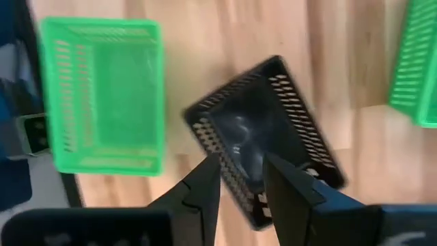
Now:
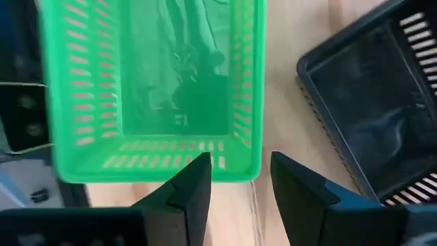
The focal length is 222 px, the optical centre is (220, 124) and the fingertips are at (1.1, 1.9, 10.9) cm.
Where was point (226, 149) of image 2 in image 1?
[153, 155]
